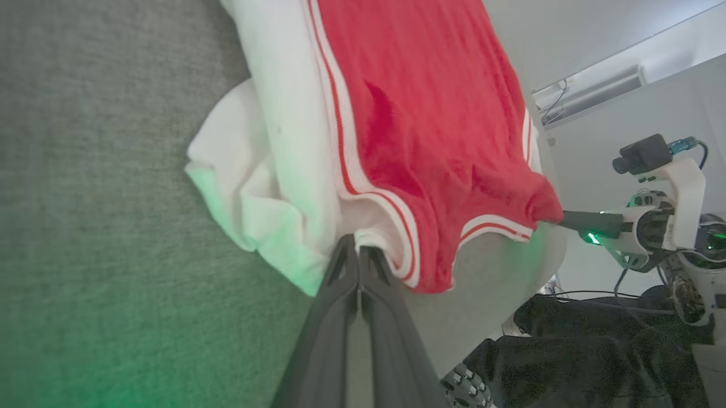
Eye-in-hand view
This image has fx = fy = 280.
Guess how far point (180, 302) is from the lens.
9.0 centimeters
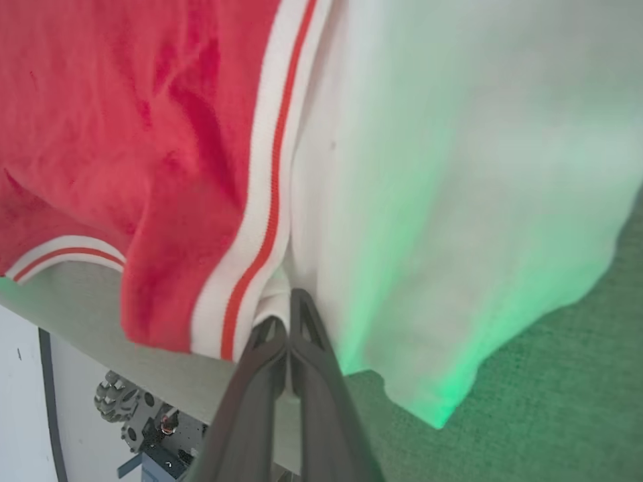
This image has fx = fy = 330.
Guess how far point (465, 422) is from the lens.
10.9 centimeters
